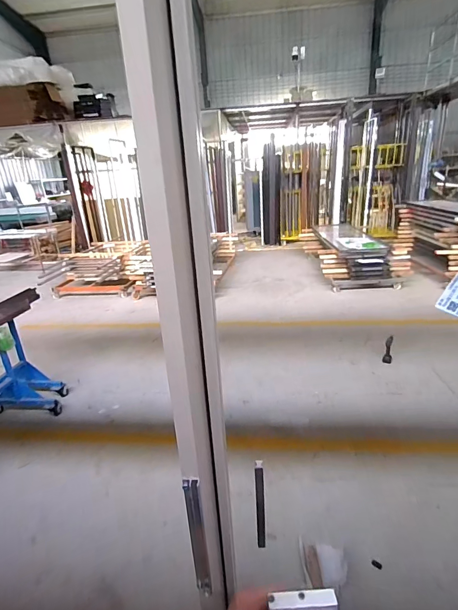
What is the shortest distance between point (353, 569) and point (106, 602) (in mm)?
1134

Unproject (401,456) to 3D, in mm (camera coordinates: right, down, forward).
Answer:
(1054, 925, 2155)

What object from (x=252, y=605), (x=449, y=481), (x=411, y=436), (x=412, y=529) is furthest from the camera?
(x=411, y=436)

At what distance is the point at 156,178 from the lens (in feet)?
0.86

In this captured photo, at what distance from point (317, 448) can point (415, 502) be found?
571 millimetres

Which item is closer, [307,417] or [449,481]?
[449,481]

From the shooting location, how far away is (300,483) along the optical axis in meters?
2.00

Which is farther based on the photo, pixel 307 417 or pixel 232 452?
pixel 307 417

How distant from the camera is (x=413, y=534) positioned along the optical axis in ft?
5.68

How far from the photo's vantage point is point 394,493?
6.311ft

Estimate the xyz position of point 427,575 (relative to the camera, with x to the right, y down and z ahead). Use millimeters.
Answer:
(892, 1213, 1580)

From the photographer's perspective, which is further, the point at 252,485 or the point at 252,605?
the point at 252,485

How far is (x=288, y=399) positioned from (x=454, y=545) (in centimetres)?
119.0

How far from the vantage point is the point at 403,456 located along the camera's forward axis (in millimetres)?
2155

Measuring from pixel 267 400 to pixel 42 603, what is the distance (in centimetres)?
167.3

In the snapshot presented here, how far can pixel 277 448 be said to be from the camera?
2.19 m

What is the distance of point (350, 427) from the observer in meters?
2.32

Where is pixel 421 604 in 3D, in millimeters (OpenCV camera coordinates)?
(813, 1269, 1491)

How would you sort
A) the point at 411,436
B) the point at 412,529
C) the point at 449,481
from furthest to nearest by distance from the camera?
the point at 411,436 → the point at 449,481 → the point at 412,529

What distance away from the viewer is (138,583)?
1.65 metres

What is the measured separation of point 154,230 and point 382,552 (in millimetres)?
2019

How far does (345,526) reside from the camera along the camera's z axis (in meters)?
1.77

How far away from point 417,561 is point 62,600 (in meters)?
1.63
